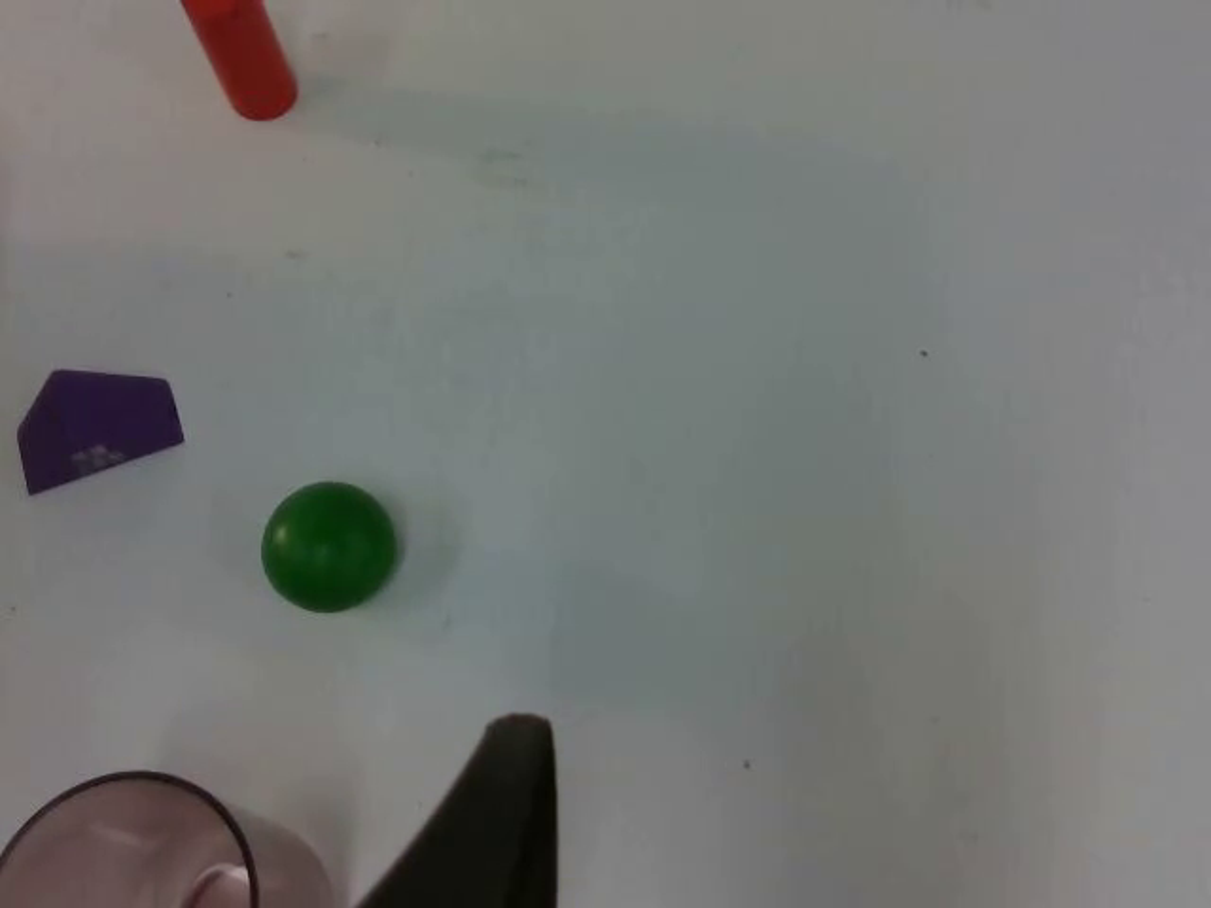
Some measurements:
Question: teleop here, will the green ball at pixel <328, 547> fit between the pads at 70 mm open? Yes or no?
Answer: Yes.

Question: How far into the scene is the green ball at pixel <328, 547>, counting from the camera? (in millimetres) Use a full sentence.
Answer: The green ball at pixel <328, 547> appears at a camera distance of 382 mm.

